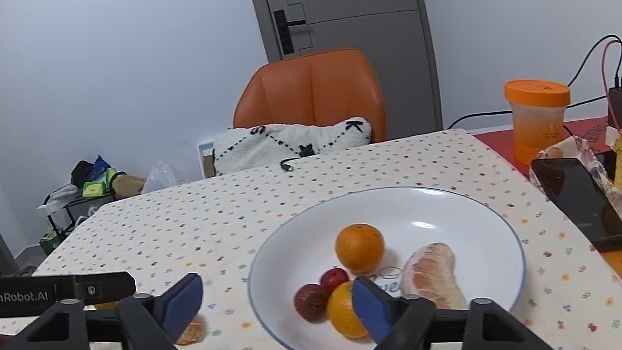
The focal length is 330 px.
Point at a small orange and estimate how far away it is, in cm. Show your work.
Location: (358, 242)
Edge pixels: (335, 248), (384, 248)
Size in the image = 384 − 335 = 49 px
Physical size ≈ 4.0 cm
Depth = focal length × physical size / size in the image = 330 × 4.0 / 49 = 26.9 cm
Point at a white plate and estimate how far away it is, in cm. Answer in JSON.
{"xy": [413, 218], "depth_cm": 29.2}
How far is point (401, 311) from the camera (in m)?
0.095
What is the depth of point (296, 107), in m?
0.998
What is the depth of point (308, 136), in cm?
90.1
